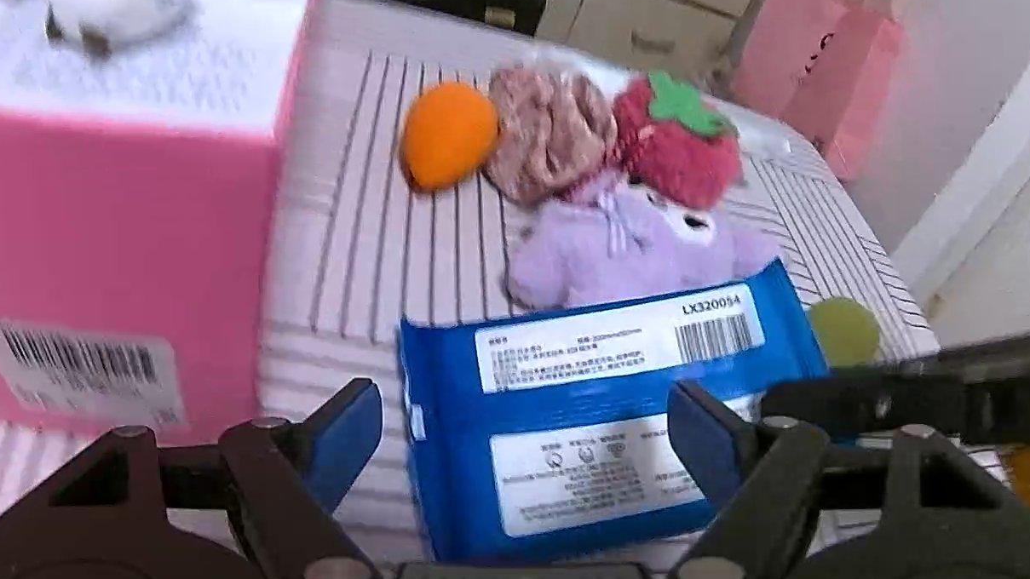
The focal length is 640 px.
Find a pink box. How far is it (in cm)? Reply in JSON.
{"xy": [50, 228], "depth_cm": 8.9}
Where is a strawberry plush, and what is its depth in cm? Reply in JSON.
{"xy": [676, 146], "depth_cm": 25.0}
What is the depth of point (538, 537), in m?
0.158
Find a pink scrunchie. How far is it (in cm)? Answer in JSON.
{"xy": [550, 135], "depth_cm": 26.9}
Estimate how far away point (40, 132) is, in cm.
7.6
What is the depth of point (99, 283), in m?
0.101
